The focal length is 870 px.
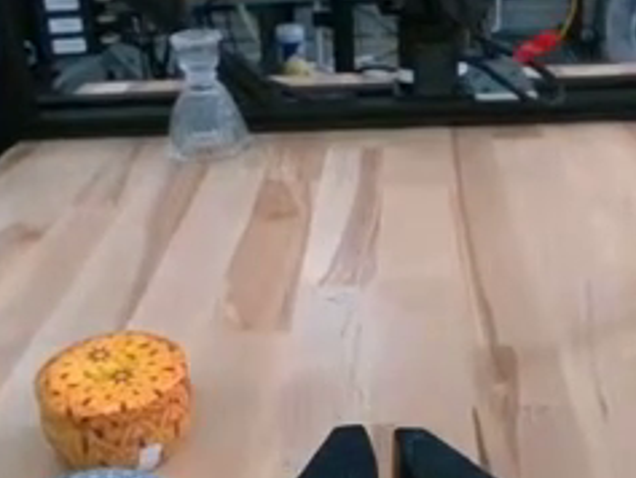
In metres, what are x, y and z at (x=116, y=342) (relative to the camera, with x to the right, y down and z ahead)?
(-0.084, 0.044, 0.364)

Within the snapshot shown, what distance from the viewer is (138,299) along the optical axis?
49.2 cm

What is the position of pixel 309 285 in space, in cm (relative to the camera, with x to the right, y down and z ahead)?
(-0.5, 2.7, 49.3)

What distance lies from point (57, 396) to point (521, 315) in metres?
0.237

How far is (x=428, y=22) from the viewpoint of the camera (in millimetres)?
733

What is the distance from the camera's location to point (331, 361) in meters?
0.420

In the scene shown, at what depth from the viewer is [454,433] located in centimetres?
36.2

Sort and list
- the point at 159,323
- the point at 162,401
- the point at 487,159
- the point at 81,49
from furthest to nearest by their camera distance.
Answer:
the point at 81,49, the point at 487,159, the point at 159,323, the point at 162,401

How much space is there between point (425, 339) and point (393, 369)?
30 mm

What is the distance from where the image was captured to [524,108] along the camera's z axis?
73.7cm

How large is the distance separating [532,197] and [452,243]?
0.298 feet

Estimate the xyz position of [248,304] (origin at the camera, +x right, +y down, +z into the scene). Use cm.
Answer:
(-3.8, 3.7, 47.7)

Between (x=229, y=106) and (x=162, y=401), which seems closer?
(x=162, y=401)

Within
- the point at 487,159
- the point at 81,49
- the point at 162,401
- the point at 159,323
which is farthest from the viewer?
the point at 81,49

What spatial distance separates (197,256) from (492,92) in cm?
33.6

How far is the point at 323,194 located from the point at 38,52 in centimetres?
34.4

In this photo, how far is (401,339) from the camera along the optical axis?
43.4cm

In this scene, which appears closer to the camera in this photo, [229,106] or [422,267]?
[422,267]

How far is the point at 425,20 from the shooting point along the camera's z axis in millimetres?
732

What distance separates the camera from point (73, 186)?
0.670 meters

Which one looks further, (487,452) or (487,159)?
(487,159)

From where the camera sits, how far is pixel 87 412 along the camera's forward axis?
1.074 ft

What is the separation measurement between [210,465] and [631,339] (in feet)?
0.700
